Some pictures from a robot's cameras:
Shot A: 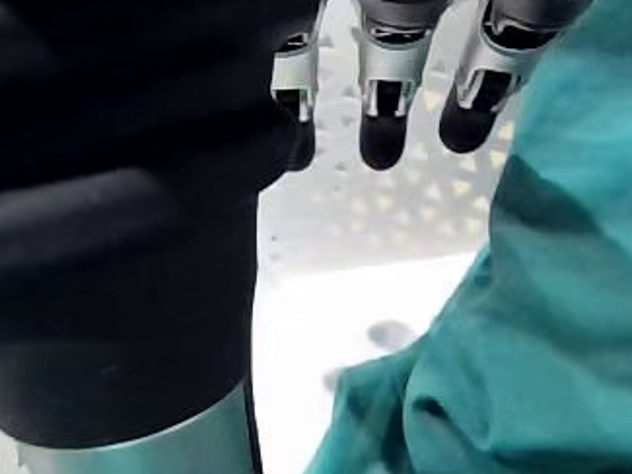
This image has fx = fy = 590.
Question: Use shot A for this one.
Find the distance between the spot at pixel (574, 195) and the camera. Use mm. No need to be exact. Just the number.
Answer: 164

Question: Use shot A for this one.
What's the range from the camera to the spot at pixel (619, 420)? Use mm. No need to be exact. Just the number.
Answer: 142

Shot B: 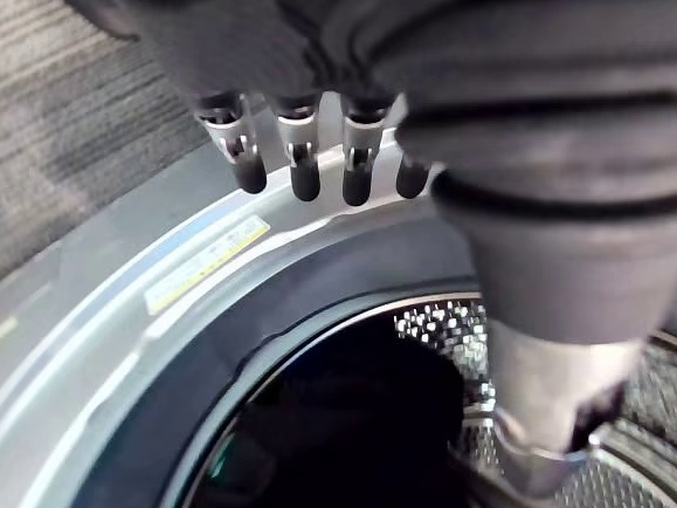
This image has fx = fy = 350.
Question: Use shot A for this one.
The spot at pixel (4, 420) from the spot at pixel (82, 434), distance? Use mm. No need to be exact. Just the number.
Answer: 10

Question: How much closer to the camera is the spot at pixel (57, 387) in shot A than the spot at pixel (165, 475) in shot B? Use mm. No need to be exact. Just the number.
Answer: 54

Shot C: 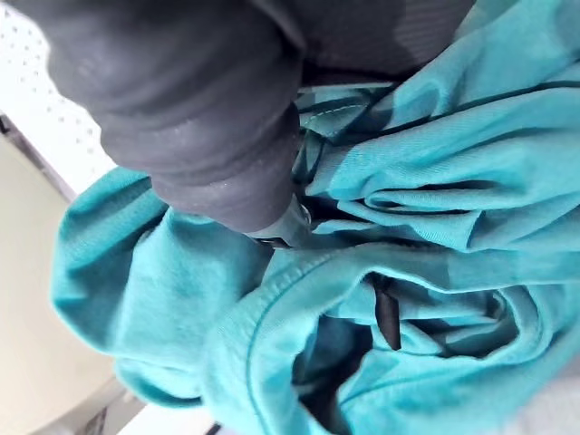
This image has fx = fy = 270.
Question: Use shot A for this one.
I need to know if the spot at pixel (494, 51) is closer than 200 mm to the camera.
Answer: Yes

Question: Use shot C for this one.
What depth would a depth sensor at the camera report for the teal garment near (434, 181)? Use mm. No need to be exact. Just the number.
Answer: 78

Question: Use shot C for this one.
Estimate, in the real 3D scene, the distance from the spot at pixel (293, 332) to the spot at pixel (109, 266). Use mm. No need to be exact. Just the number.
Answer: 74

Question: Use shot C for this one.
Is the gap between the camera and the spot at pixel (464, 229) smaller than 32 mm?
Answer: No

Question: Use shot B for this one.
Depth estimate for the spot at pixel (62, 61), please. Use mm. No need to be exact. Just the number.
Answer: 330

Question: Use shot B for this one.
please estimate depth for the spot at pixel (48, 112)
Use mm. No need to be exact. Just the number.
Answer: 341

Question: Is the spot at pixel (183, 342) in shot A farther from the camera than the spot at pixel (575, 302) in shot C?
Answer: No

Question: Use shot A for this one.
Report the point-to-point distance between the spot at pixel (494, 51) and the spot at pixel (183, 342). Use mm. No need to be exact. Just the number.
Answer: 94

